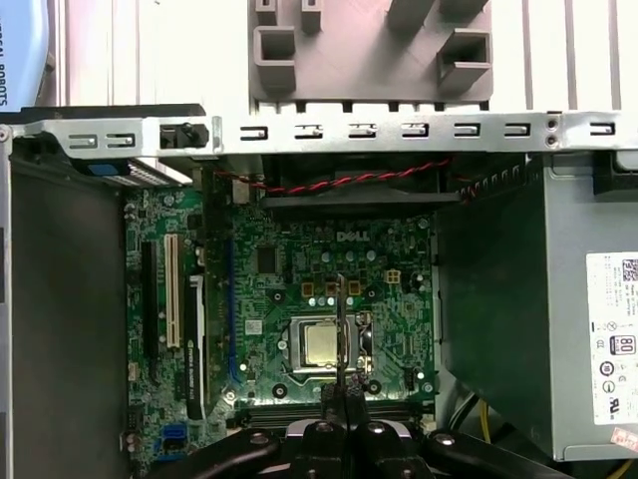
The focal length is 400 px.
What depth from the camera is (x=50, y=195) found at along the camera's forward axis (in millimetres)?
217

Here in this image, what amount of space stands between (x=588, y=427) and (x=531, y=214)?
10.1cm

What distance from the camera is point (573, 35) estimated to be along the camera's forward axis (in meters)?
0.341

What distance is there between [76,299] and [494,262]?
0.251 m

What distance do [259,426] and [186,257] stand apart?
14.3cm

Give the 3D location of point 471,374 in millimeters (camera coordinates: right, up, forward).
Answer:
(105, -89, 268)

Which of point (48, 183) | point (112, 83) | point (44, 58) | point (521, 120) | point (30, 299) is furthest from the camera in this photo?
point (112, 83)

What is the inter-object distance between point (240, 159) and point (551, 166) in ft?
0.461

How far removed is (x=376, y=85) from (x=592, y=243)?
215 mm

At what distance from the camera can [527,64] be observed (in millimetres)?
339

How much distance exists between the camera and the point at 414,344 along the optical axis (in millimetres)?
319

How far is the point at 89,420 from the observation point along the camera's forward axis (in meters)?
0.246

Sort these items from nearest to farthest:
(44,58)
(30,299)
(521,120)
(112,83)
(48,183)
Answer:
1. (521,120)
2. (30,299)
3. (48,183)
4. (44,58)
5. (112,83)

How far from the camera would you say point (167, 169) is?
0.261 meters

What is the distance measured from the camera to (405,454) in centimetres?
10.1

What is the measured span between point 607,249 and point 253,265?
0.753ft

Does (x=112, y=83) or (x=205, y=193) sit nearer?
(x=205, y=193)

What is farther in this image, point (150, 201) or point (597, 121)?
point (150, 201)

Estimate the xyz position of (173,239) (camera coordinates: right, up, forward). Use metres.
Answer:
(-0.109, 0.004, 0.300)

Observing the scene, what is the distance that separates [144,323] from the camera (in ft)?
1.003

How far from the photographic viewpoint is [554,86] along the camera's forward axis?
339 millimetres

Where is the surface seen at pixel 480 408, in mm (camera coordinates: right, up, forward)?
(124, -124, 297)
